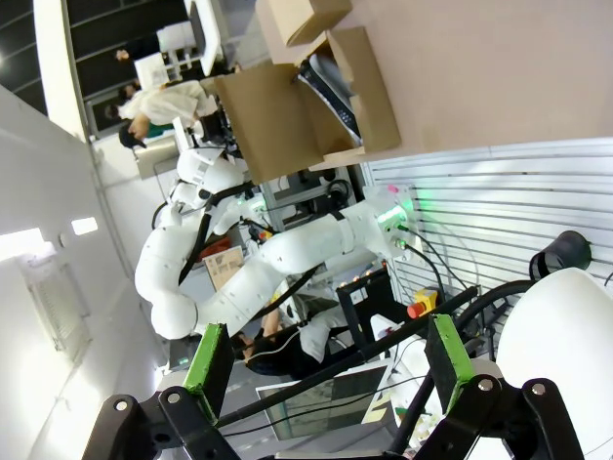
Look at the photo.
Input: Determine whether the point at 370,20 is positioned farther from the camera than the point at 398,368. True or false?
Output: False
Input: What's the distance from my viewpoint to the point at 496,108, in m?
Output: 0.42
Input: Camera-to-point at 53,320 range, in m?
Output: 2.18
